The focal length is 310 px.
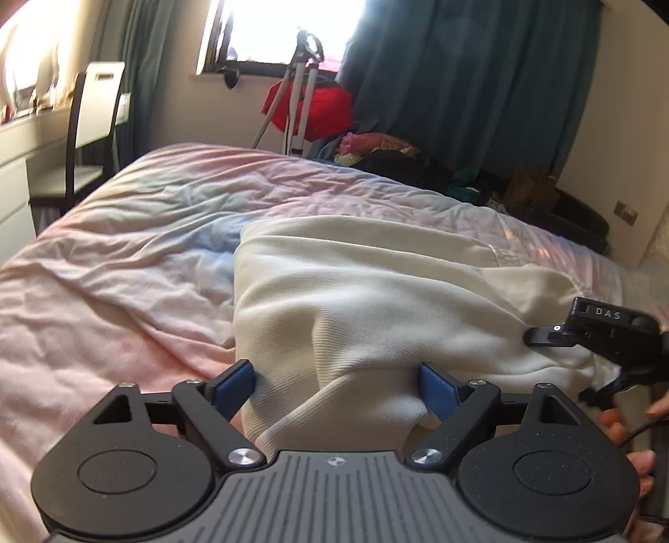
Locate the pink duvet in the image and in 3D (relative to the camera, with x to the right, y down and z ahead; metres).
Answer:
(125,259), at (-0.218, -0.033, 0.265)

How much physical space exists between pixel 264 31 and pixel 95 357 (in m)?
1.915

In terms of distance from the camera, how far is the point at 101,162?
115.5 cm

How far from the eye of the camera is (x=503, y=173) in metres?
1.675

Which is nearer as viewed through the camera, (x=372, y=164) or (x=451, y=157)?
(x=372, y=164)

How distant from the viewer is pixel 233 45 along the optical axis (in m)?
1.322

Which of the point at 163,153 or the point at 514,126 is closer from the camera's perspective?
the point at 163,153

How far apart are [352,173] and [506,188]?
150.9cm

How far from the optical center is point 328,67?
4.520ft

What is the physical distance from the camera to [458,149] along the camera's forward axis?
5.216ft

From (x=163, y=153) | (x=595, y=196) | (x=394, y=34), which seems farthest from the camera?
(x=595, y=196)

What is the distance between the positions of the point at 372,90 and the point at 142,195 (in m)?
1.404

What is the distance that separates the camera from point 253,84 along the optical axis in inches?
54.01

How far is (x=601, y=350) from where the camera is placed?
191 mm

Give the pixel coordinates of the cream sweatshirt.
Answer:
(376, 301)

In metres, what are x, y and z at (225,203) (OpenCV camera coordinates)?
(-0.172, -0.136, 0.444)

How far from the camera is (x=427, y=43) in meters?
1.210

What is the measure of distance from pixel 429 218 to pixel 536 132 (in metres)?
1.654

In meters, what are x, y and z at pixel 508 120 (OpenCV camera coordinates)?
(1.024, -1.036, 1.463)
